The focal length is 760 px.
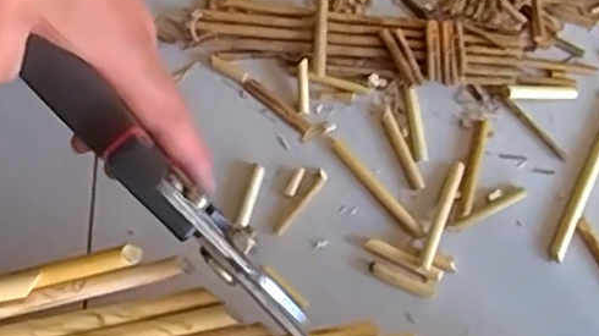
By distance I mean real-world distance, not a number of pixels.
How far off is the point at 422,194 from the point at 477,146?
0.187ft

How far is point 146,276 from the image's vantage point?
312mm

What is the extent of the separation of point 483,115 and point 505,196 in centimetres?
6.4

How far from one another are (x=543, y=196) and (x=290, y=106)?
0.200 meters

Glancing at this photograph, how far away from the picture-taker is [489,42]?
577mm

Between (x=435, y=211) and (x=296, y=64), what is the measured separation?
150mm

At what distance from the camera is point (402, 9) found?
590 millimetres

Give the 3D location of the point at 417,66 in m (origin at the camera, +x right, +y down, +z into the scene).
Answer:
(0.088, -0.077, 0.569)

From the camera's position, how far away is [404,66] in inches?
22.42

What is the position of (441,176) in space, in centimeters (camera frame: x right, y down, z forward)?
(10.5, 0.5, 56.9)

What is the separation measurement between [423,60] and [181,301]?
0.326m

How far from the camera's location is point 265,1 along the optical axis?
57.9cm

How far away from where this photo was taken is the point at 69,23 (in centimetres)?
27.3

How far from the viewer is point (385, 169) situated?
1.866ft

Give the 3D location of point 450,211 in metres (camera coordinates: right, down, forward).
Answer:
(0.111, 0.031, 0.566)

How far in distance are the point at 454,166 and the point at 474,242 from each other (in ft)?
0.186

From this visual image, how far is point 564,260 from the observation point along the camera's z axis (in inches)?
22.22

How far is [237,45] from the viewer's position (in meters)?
0.567
